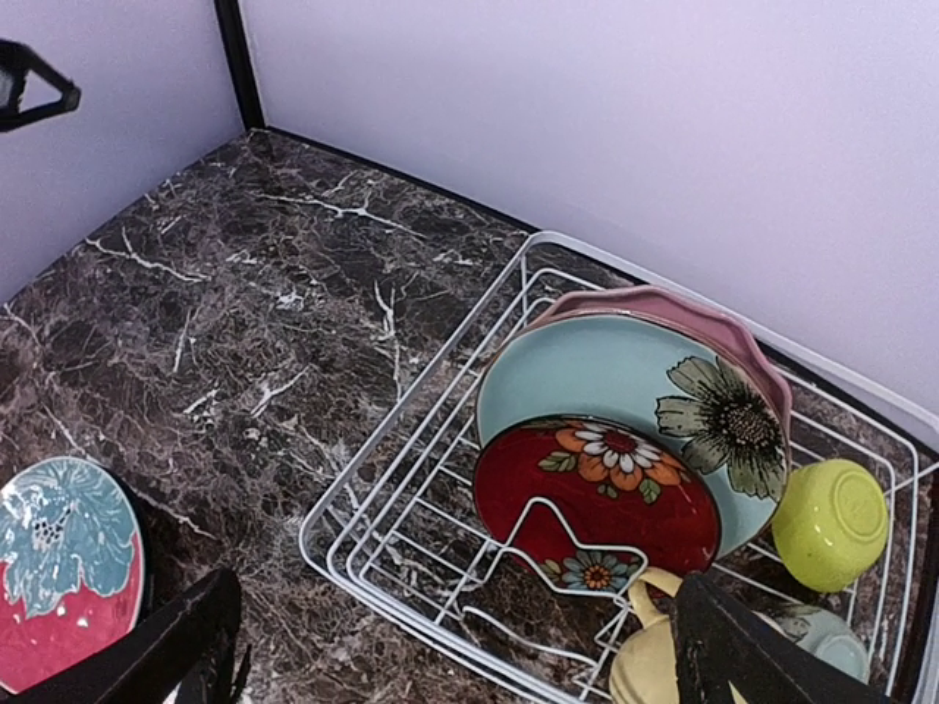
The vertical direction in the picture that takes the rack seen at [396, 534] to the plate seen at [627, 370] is up.
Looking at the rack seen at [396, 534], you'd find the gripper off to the right in this shot.
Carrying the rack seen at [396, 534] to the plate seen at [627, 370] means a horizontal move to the right in the frame.
